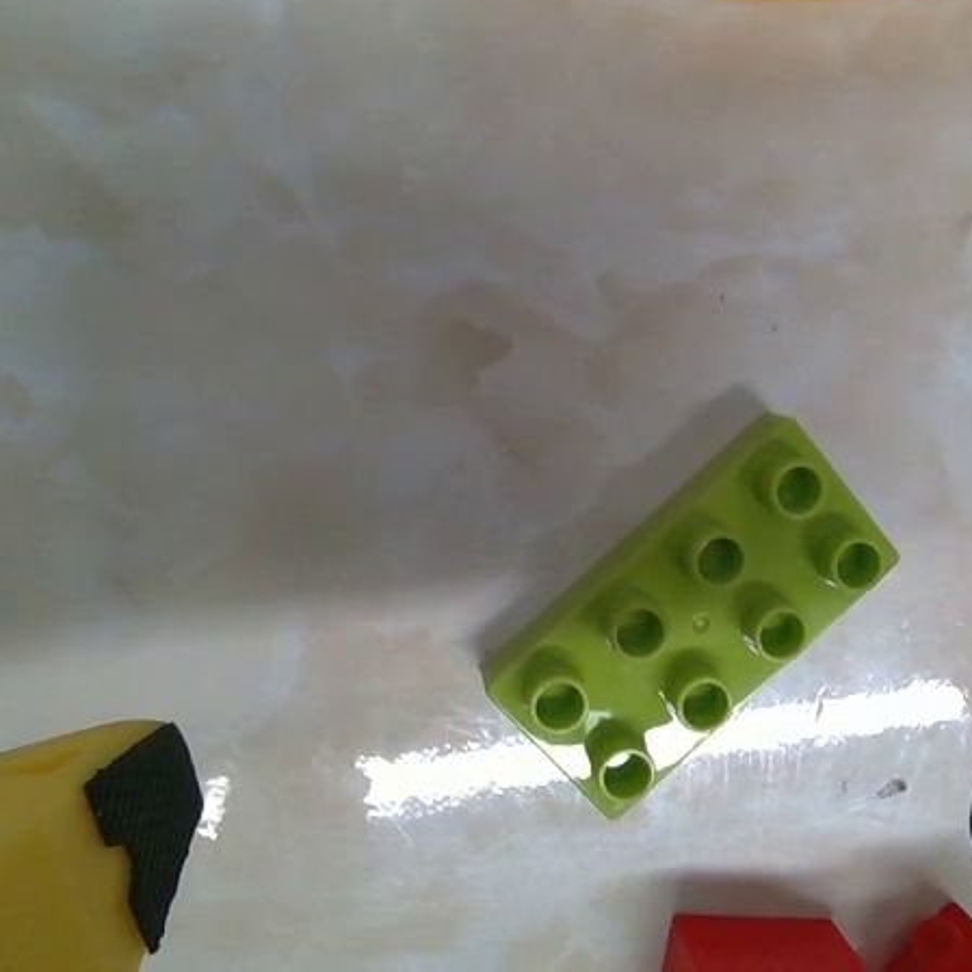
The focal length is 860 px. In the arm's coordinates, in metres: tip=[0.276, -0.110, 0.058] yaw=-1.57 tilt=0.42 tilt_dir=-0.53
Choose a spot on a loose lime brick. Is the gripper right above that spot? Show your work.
Loose lime brick: at (691, 609)
Where the gripper would land: (529, 663)
Offset right in the picture ≈ 0.025 m
Offset up in the picture ≈ 0.007 m
Picture right, in the arm's axes = (cos(yaw), sin(yaw)) = (cos(-1.57), sin(-1.57)) = (0.001, -1.000)
Picture up, in the arm's axes = (-sin(yaw), cos(yaw)) = (1.000, 0.001)
Move = offset right * picture right + offset up * picture up = 0.025 * (0.001, -1.000) + 0.007 * (1.000, 0.001) = (0.007, -0.025) m
New position = tip + move = (0.276, -0.110) + (0.007, -0.025) = (0.283, -0.135) m
Length of the move = sqrt(0.007^2 + (-0.025)^2) = 0.026 m
Lined up (within 0.02 m)? 0.026 >= 0.02, so no
